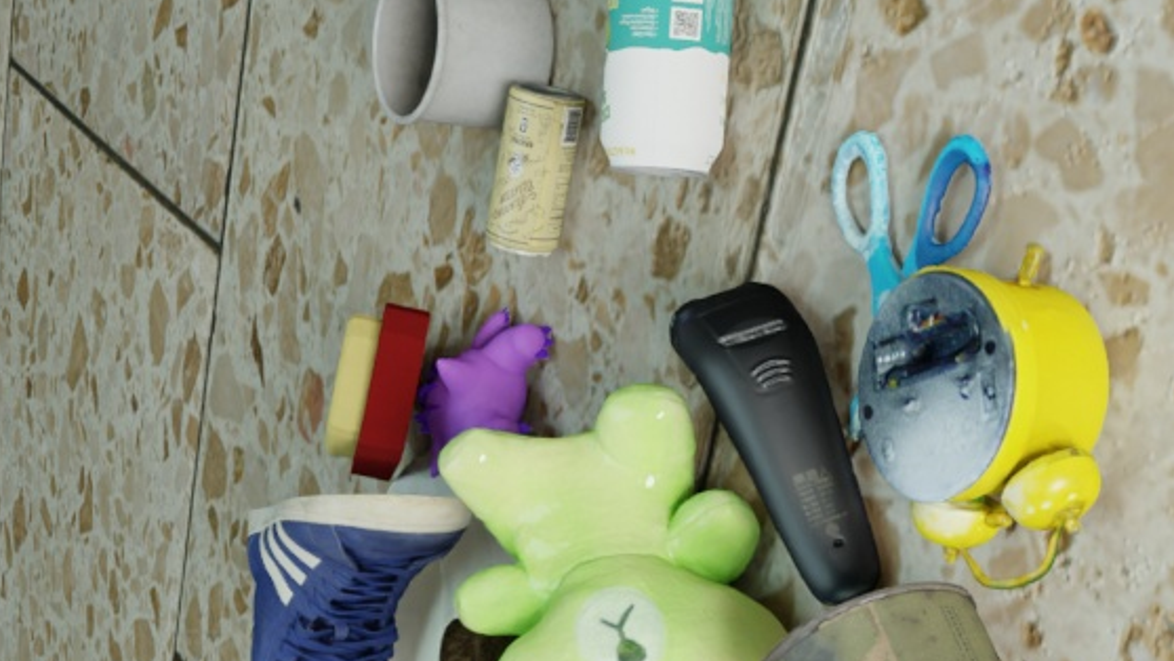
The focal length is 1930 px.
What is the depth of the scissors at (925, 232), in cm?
74.9
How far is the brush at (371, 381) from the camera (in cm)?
107.4
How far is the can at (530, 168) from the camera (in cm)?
97.8
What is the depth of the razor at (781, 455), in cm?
80.5
